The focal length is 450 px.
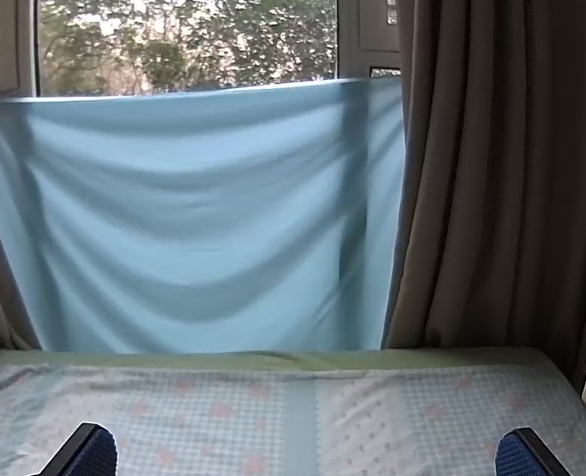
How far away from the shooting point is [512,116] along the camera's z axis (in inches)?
34.85

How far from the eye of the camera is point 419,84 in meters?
0.90

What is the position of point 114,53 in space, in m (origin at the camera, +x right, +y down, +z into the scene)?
(-0.483, -0.515, 1.102)

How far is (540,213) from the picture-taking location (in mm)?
967

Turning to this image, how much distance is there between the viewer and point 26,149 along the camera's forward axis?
113.2 centimetres

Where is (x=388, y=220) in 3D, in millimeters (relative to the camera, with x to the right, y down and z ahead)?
(251, -50, 1177)

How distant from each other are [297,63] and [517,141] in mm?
569

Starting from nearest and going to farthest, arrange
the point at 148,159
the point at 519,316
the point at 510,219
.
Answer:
the point at 510,219, the point at 519,316, the point at 148,159

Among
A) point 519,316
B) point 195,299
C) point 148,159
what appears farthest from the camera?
point 195,299

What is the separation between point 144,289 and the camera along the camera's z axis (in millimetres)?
1258

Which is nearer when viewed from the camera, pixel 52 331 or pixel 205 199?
pixel 205 199

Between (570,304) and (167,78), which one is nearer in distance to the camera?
(570,304)

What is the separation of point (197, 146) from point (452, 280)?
0.71 m

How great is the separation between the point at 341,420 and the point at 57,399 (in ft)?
2.08

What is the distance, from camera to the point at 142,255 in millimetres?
1228

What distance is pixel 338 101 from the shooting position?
1100 mm

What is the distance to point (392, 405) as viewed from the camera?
849 mm

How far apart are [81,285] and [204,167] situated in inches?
20.80

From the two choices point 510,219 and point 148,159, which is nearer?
point 510,219

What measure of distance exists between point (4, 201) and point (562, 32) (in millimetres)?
1544

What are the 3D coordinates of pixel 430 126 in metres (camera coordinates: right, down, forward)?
(0.285, -0.240, 0.907)

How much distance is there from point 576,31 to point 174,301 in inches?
50.03

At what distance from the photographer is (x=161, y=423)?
0.82 metres
